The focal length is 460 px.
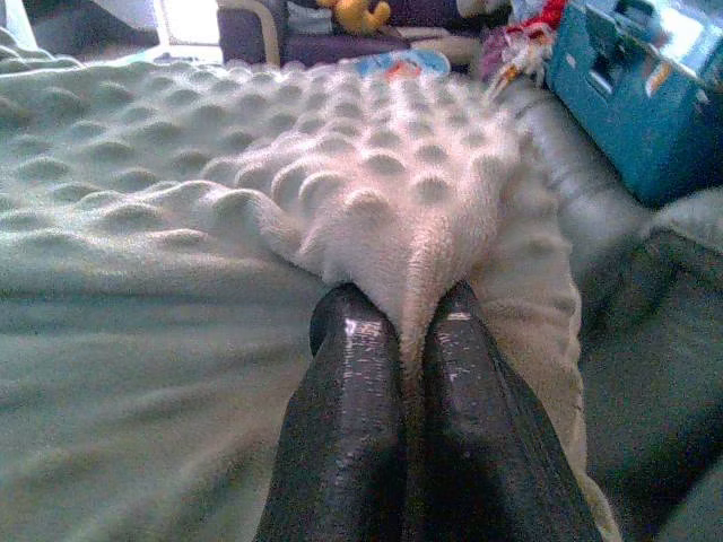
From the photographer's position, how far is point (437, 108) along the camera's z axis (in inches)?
6.78

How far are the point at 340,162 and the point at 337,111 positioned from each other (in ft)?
0.171

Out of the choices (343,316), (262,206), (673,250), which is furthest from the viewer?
(673,250)

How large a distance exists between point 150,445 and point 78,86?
0.137m

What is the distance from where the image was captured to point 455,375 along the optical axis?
0.214ft

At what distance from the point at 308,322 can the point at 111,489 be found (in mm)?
48

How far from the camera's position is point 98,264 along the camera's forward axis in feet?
0.321

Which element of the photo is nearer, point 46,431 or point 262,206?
point 46,431

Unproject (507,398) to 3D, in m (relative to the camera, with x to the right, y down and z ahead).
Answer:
(0.020, 0.018, 0.063)

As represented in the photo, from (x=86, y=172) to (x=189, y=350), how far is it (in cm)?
7.6

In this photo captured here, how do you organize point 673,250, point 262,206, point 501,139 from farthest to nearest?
point 673,250 → point 501,139 → point 262,206

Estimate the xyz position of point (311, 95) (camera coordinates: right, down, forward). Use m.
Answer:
(-0.020, -0.067, 0.177)

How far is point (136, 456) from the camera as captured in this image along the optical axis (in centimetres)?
8.4

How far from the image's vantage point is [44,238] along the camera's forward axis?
0.332 ft

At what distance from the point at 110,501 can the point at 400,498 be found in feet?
0.177

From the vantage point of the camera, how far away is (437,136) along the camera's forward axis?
0.147 metres

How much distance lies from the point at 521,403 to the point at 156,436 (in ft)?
0.219

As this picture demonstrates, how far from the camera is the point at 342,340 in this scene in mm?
68

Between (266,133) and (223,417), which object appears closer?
(223,417)

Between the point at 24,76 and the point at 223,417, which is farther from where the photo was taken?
the point at 24,76

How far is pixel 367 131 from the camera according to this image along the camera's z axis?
0.500 ft

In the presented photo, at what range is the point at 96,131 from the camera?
0.150 metres

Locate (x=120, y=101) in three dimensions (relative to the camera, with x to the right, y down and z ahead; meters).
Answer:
(-0.088, -0.060, 0.164)
